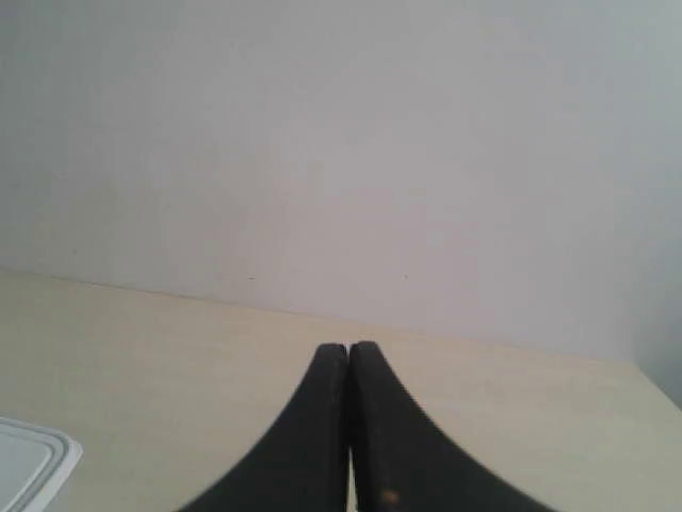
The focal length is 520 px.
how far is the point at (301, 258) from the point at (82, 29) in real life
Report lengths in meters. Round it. Roughly 0.39 m.
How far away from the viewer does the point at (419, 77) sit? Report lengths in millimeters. Roughly 642 mm.
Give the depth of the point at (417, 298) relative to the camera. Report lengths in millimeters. Roughly 713 mm.
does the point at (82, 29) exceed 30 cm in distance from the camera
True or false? True.
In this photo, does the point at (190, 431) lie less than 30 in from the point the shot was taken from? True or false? True.
